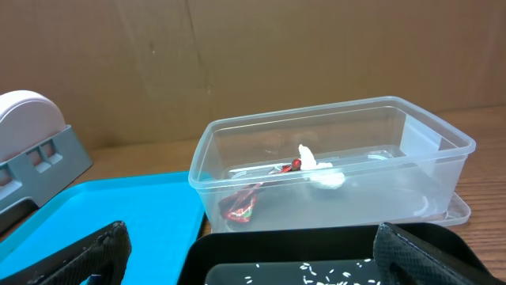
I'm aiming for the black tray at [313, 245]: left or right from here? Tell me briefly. Right!
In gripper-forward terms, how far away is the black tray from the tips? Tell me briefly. Around 13.4 cm forward.
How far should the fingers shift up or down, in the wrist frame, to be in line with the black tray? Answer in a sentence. You need 14.7 cm down.
